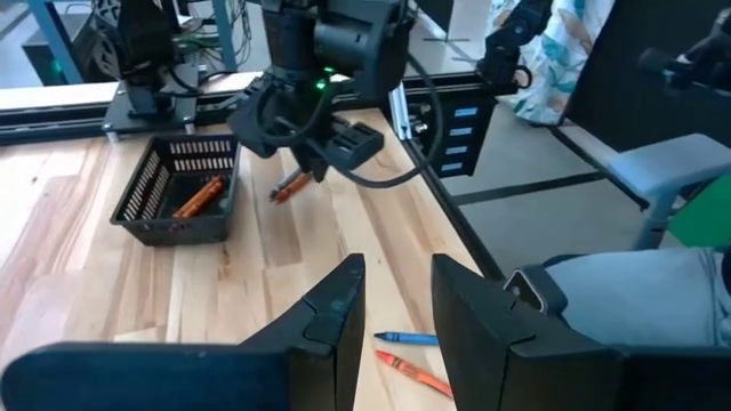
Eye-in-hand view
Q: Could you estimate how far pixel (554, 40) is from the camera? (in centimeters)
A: 194.9 cm
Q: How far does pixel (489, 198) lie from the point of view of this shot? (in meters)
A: 1.745 m
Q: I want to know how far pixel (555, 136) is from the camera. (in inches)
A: 86.1 in
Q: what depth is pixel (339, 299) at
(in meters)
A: 0.074 m
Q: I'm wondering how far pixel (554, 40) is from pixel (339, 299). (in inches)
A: 91.0 in
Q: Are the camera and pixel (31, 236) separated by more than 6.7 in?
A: yes
